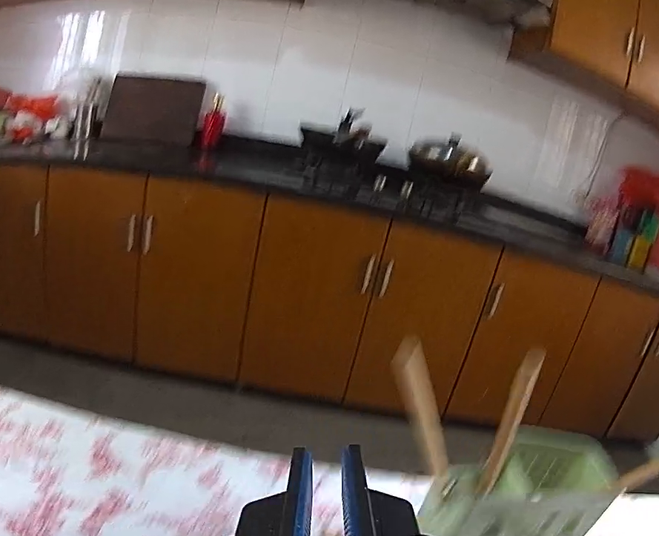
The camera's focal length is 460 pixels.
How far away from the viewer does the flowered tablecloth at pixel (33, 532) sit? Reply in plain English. The flowered tablecloth at pixel (33, 532) appears at a camera distance of 25.3 centimetres.
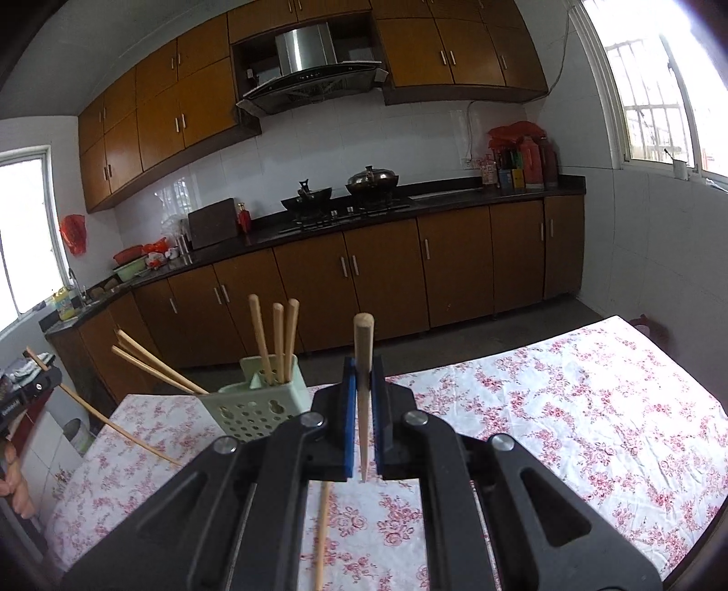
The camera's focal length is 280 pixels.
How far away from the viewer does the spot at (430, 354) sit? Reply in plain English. The spot at (430, 354) appears at a camera distance of 147.8 centimetres.
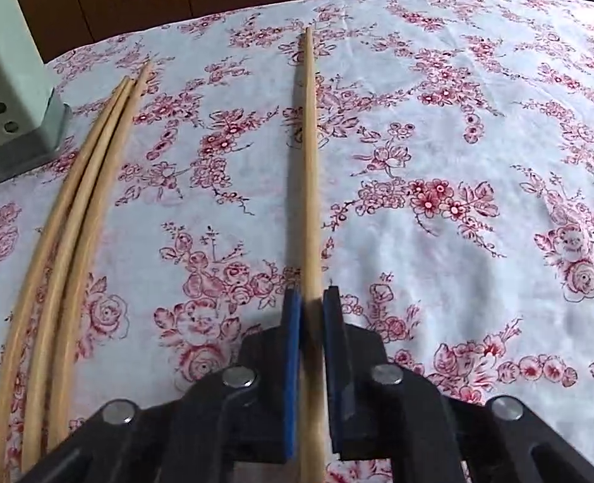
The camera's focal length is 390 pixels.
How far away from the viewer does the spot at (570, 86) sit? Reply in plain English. The spot at (570, 86) appears at a camera distance of 19.8 centimetres.
